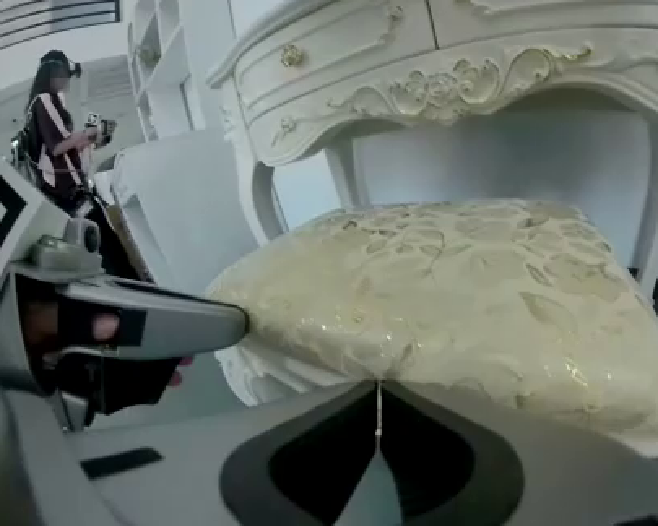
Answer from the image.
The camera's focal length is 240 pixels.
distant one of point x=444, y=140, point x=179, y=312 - Point x=444, y=140.
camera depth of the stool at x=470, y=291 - 0.108 m.
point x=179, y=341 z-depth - 0.122 m.
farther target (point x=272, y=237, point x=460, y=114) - Point x=272, y=237.
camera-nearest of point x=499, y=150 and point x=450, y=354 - Point x=450, y=354.
